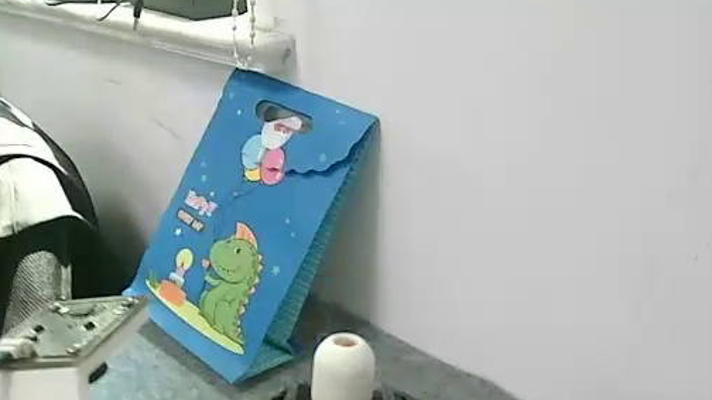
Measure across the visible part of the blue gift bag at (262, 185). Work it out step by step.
True size: about 28.2 cm
Edge pixels: (197, 356), (300, 88)
Apparent size = sqrt((300 - 197)^2 + (356 - 88)^2) = 287 px
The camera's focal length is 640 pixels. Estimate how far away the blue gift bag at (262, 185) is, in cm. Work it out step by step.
Distance = focal length * true size / apparent size = 640 * 28.2 / 287 = 62.9 cm
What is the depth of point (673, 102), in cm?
40.8
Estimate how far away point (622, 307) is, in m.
0.47
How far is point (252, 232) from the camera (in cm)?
62.0
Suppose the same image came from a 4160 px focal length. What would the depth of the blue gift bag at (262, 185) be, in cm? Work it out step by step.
Distance = focal length * true size / apparent size = 4160 * 28.2 / 287 = 408.8 cm
